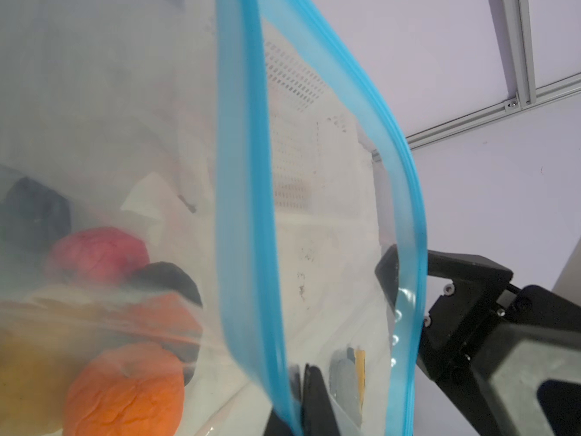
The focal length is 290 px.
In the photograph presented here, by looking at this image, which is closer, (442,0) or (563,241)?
(442,0)

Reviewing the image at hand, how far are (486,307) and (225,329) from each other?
5.21 inches

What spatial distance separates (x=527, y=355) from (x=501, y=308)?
8.9 centimetres

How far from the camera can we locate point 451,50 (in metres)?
0.55

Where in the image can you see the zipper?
[241, 187]

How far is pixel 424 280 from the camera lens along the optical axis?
142mm

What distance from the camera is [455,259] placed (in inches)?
5.61

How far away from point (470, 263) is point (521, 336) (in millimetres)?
72

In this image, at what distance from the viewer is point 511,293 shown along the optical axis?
15.0 cm

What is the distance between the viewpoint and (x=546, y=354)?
7.6 centimetres

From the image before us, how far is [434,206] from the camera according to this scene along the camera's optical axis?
79.3cm

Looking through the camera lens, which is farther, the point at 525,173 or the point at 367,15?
the point at 525,173

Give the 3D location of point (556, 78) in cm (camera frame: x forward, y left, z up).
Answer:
(61.4, -58.8, 28.7)

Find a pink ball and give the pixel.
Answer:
[99,252]

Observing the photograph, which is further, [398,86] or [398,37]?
[398,86]

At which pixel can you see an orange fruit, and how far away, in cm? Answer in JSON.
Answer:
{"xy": [125, 408], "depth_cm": 20.7}

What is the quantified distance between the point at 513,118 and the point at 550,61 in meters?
0.14

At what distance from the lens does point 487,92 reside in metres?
0.66

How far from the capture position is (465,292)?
0.15 meters

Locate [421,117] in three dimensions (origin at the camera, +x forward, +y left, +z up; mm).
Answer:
(746, -343, 245)
